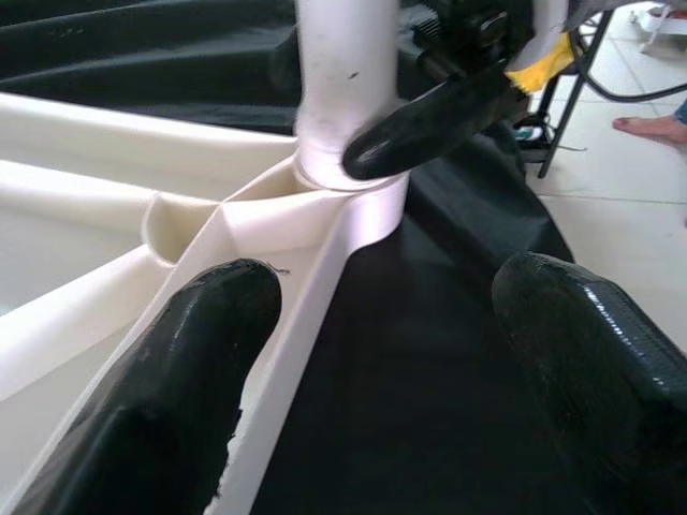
does the spot at pixel (301, 206) exceed 6 inches in distance from the camera
1) No
2) Yes
2
Of the spot at pixel (311, 28) and the spot at pixel (208, 477), which sits deeper in the scene?
1) the spot at pixel (208, 477)
2) the spot at pixel (311, 28)
2
Work out how far the spot at pixel (301, 206) is from the spot at pixel (375, 363).
1) 3 inches
2) 7 inches
1
Length of the straight line joining the spot at pixel (311, 28) and the spot at pixel (208, 477)?
1) 3 inches
2) 14 inches
3) 7 inches
3
Looking at this photo, is the spot at pixel (219, 350) farther from the camera than the spot at pixel (496, 280)?
1) No
2) Yes
1
